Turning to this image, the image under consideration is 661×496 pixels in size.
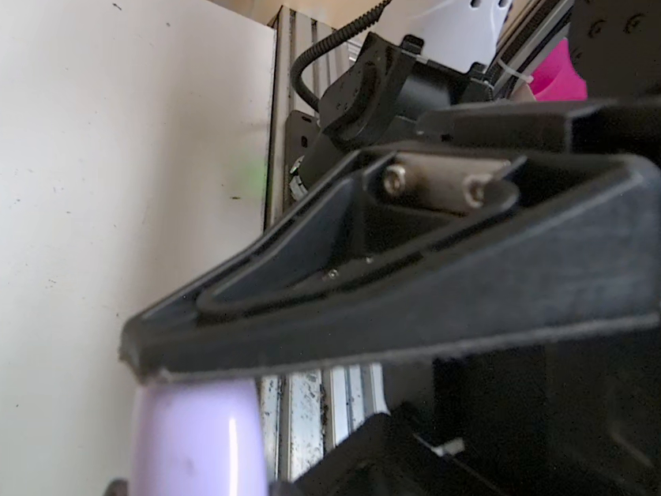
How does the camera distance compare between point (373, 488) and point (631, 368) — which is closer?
point (631, 368)

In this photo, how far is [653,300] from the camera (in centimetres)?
9.4

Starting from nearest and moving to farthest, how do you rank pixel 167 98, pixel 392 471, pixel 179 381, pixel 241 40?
1. pixel 179 381
2. pixel 392 471
3. pixel 167 98
4. pixel 241 40

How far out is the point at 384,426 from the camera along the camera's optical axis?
0.152 metres

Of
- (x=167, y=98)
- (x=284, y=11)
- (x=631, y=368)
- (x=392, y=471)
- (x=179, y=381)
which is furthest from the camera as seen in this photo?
(x=284, y=11)

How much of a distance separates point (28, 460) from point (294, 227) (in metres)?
0.217

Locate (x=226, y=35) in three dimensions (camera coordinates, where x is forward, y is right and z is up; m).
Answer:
(0.554, -0.116, 0.217)

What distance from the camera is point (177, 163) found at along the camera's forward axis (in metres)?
0.407

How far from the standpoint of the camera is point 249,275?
3.81 inches

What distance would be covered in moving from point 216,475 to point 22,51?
17.11 inches

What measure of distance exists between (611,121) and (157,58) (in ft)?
1.464

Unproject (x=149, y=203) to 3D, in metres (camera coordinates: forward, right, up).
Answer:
(0.369, -0.134, 0.030)

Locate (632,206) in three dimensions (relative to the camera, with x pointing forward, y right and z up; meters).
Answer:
(0.089, 0.041, 0.006)

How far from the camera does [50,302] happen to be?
0.287 metres

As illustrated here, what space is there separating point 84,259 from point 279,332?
282 mm

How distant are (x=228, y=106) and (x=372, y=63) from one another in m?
0.177

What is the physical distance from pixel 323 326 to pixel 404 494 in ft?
0.245

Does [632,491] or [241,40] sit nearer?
[632,491]

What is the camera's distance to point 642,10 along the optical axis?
0.637ft

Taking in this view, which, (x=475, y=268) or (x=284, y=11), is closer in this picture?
(x=475, y=268)

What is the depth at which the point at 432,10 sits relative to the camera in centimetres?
34.4

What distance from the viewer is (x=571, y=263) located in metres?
0.087

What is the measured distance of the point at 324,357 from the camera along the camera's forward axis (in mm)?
79
